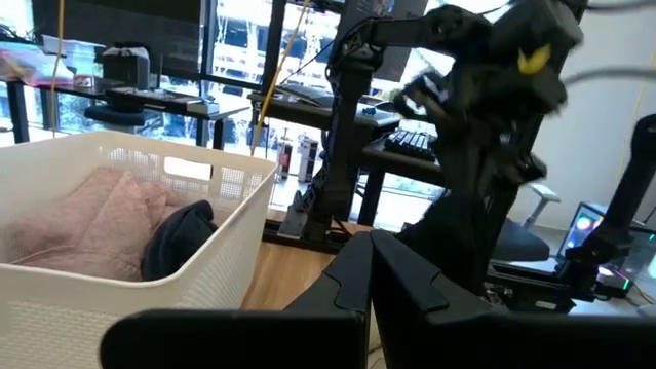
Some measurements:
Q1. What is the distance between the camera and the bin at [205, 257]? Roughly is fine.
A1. 27 centimeters.

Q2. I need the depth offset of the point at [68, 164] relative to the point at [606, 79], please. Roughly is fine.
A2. -233 centimeters.

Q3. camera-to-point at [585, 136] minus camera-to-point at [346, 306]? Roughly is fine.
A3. 289 centimeters.

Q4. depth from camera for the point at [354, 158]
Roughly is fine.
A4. 103 centimeters.

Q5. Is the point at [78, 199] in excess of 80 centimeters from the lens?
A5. No.

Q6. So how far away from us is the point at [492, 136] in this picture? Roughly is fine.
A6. 34 centimeters.

